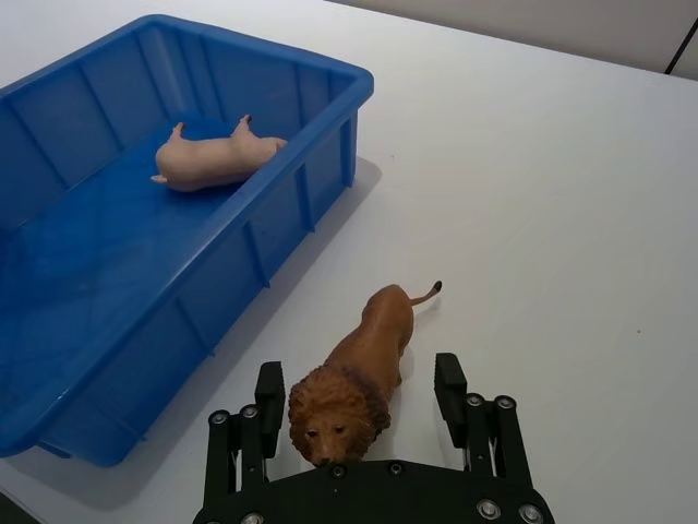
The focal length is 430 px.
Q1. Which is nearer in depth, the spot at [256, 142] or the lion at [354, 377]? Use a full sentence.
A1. Of the spot at [256, 142] and the lion at [354, 377], nearest the camera position is the lion at [354, 377].

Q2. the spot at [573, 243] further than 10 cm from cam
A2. yes

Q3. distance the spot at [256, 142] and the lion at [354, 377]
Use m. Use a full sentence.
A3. In the real scene, the spot at [256, 142] and the lion at [354, 377] are separated by 0.187 m, point to point.

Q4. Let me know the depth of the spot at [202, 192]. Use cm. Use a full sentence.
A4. Seen from the camera, the spot at [202, 192] lies at a depth of 28.5 cm.

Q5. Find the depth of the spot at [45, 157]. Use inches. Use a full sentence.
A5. From the lens, the spot at [45, 157] is about 10.3 in away.

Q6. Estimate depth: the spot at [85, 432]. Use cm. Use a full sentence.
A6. The spot at [85, 432] is at a depth of 15.4 cm.

